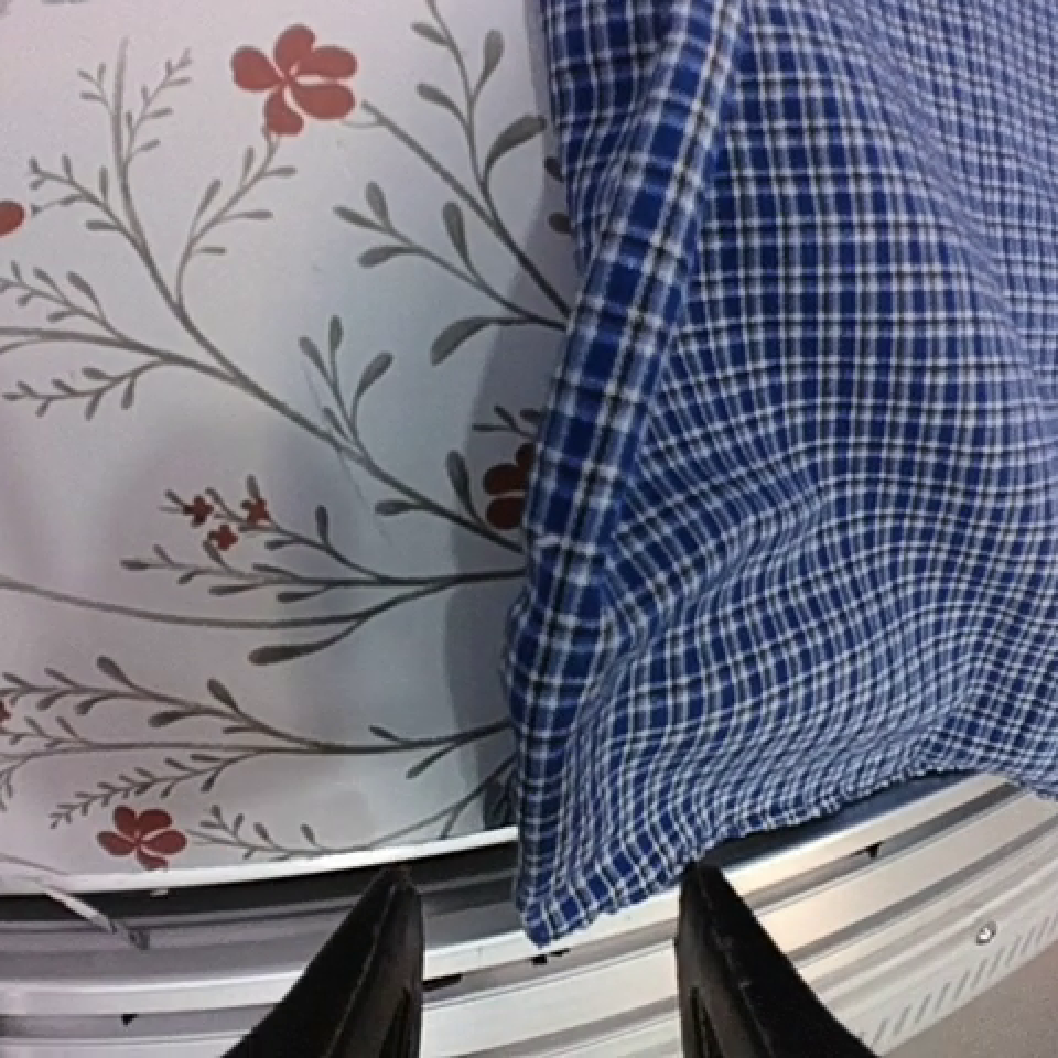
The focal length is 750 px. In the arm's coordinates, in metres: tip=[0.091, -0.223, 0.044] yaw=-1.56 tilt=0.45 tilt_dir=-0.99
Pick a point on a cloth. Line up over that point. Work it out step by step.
Cloth: pixel (895, 501)
Going straight down, the gripper lands at: (466, 763)
Gap right in the image ~ 0.087 m
Gap up in the image ~ 0.044 m
Image right, in the arm's axes = (cos(yaw), sin(yaw)) = (cos(-1.56), sin(-1.56)) = (0.011, -1.000)
Image up, in the arm's axes = (-sin(yaw), cos(yaw)) = (1.000, 0.011)
Move = gap right * image right + gap up * image up = 0.087 * (0.011, -1.000) + 0.044 * (1.000, 0.011) = (0.045, -0.087) m
New position = tip + move = (0.091, -0.223) + (0.045, -0.087) = (0.136, -0.310) m
Distance to move = sqrt(0.045**2 + (-0.087)**2) = 0.098 m
Already lined up (within 0.02 m)? 0.098 >= 0.02, so no
